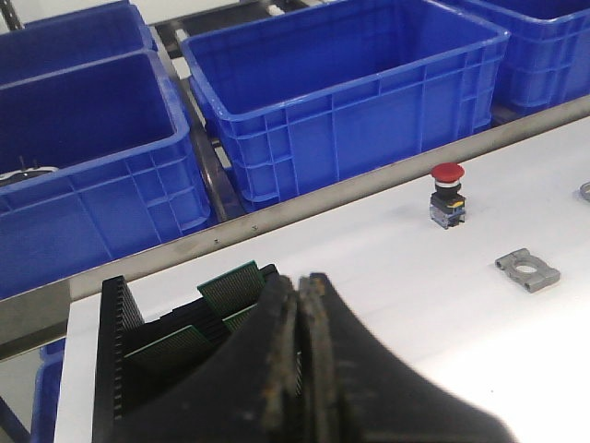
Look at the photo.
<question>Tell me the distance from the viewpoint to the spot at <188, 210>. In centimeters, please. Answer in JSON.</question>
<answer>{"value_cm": 60.4}</answer>
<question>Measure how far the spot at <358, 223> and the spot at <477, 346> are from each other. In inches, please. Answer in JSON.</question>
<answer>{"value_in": 9.5}</answer>
